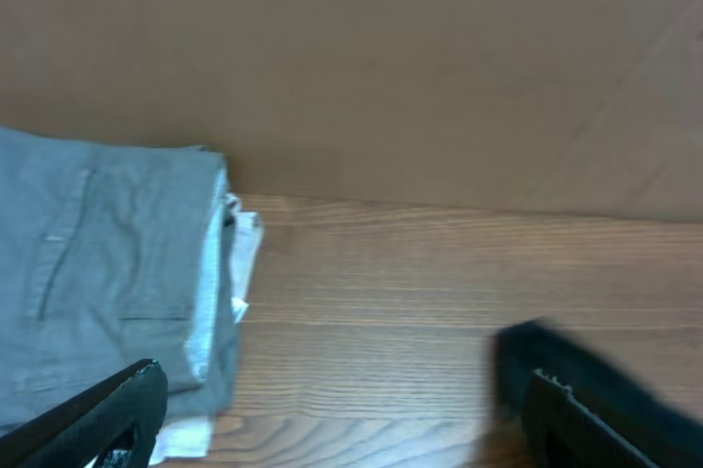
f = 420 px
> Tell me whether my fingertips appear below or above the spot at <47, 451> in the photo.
above
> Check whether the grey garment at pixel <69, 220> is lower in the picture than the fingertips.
no
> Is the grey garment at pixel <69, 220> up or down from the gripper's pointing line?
down
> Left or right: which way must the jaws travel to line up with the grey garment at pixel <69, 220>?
left
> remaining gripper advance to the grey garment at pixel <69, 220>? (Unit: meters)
0.232
